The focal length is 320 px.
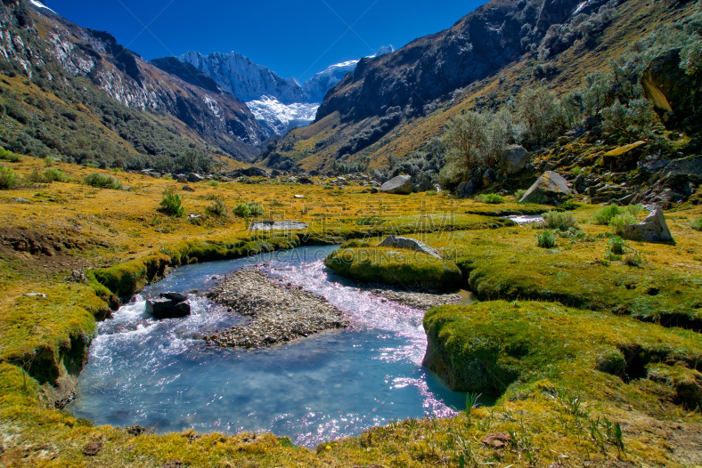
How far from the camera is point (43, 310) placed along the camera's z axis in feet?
41.1

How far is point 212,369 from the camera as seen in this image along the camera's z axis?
12.3 m

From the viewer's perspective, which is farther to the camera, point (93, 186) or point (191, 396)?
point (93, 186)

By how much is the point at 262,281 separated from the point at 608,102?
7269 centimetres

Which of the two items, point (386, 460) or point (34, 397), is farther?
point (34, 397)

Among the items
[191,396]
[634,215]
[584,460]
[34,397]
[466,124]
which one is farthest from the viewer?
[466,124]

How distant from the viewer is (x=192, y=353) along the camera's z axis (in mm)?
13515

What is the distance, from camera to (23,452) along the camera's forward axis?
6.43 meters

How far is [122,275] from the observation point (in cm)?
1892

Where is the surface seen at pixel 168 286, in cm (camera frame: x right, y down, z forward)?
(-1209, 352, 2147)

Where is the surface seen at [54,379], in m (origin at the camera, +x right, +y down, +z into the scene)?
(-9.31, 4.58, 10.18)

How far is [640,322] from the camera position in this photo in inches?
443

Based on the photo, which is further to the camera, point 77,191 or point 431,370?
point 77,191

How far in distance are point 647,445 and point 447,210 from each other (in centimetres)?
4241

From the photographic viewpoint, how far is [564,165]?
5208cm

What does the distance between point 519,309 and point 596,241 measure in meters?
14.4

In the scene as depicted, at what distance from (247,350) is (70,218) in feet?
65.2

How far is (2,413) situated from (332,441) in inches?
297

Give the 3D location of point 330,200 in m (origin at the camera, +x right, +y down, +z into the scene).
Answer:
(-3.94, -6.51, 63.14)

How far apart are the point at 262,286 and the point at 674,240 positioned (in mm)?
26358

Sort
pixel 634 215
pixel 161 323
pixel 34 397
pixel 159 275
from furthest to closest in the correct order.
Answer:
1. pixel 634 215
2. pixel 159 275
3. pixel 161 323
4. pixel 34 397

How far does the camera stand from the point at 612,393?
814cm

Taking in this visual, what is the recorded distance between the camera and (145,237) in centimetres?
2776
